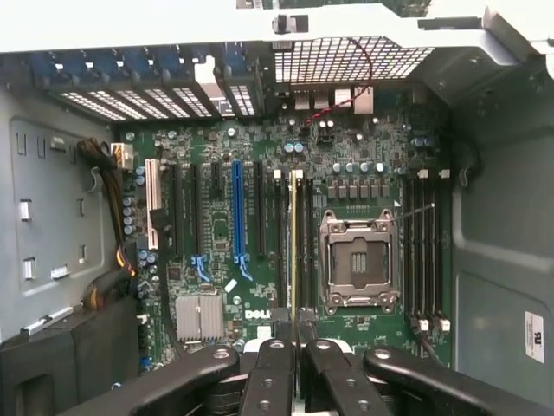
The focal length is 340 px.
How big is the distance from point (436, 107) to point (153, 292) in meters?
0.33

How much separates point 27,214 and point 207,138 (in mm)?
166

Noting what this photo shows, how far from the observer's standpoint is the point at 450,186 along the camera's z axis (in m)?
0.33

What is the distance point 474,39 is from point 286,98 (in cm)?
16.2

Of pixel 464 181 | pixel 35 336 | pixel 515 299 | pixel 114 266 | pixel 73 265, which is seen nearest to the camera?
pixel 35 336

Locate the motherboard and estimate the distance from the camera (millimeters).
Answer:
[220, 286], 337 millimeters

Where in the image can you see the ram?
[295, 250]

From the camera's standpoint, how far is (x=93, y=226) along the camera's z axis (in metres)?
0.30

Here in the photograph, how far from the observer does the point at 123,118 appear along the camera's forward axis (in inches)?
12.39

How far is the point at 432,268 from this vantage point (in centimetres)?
33.0

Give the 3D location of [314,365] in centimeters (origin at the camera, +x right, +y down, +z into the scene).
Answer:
(1.1, 4.4, 9.9)

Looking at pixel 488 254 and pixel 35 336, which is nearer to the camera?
pixel 35 336

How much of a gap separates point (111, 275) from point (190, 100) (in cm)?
15.4

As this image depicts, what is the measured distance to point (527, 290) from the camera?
232 mm

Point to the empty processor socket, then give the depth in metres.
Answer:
(359, 259), 0.330 metres

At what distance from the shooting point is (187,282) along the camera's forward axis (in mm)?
338

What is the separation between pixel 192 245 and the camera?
336mm

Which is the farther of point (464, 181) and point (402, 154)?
point (402, 154)

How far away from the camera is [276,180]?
0.32 m

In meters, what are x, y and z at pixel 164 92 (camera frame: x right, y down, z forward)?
(-0.080, -0.086, 0.244)
